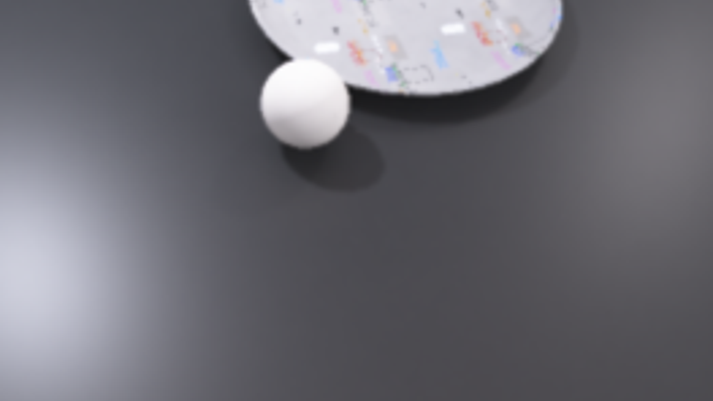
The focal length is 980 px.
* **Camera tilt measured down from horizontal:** 48 degrees
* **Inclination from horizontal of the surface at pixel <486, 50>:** 1 degree
